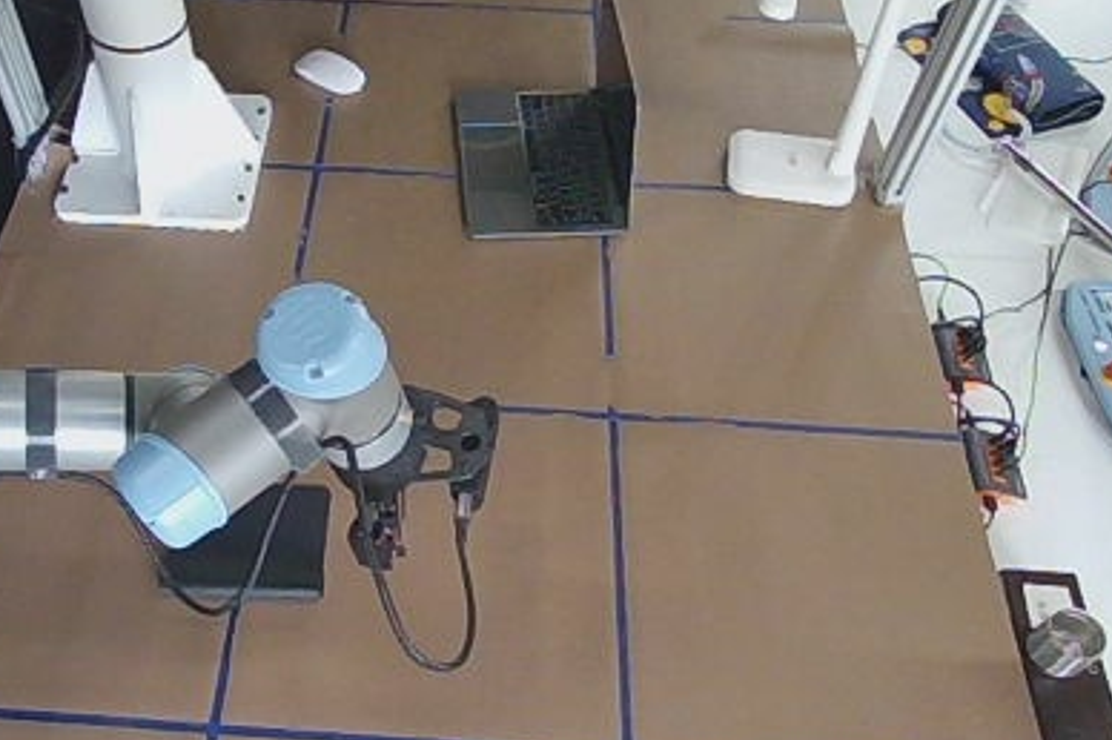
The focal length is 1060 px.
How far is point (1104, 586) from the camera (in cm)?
122.9
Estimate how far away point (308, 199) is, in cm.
145.0
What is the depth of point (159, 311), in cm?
133.7
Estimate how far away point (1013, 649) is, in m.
1.078
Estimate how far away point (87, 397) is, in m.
0.764
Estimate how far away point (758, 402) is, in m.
1.253
